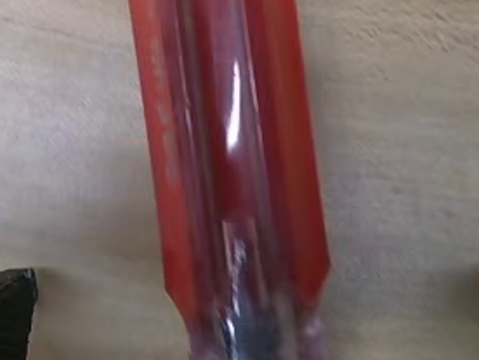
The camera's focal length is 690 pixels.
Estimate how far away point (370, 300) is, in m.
0.107
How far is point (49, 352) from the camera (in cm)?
10.8
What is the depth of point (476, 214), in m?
0.106
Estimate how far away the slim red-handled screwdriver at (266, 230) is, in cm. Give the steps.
Real size ≈ 2.3 cm
Edges: (163, 244), (324, 223)
Size in the image = √((324 - 163)² + (244 - 223)²) = 162 px
Depth = focal length · real size / size in the image = 690 · 2.3 / 162 = 9.8 cm
